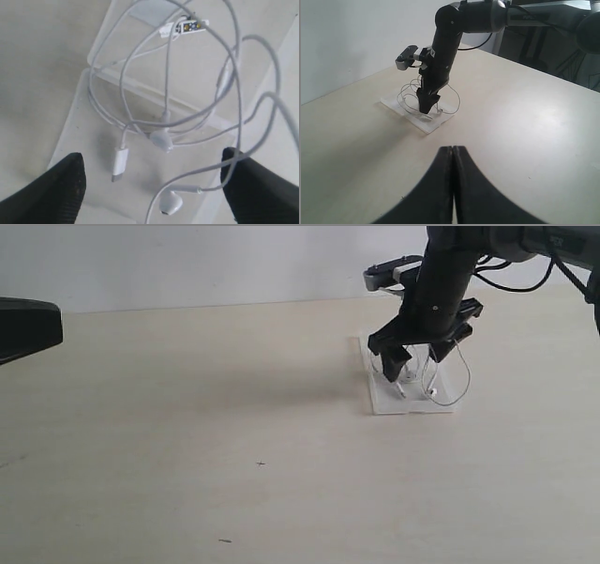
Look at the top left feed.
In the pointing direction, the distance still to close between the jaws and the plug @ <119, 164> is 3.4 centimetres.
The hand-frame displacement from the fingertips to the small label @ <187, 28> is 2.3 centimetres to the right, 6.7 centimetres up and 5.0 centimetres forward.
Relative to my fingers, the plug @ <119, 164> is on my left.
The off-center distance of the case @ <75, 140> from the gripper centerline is 5.1 centimetres to the left.
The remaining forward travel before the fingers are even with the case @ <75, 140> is 3.8 centimetres.
